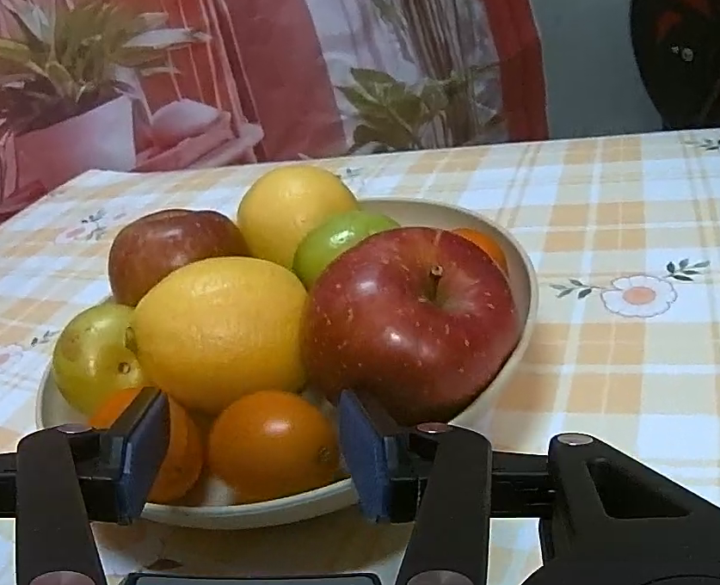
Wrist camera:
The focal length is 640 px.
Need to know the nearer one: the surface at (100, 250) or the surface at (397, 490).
The surface at (397, 490)

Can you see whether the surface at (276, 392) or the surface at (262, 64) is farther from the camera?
The surface at (262, 64)

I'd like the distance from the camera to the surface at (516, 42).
937 mm

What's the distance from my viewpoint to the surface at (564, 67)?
1416 mm

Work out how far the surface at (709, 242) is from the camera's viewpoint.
258 mm

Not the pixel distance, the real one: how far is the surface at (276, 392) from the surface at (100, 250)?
293 mm

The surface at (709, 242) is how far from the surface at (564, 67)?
1308 mm

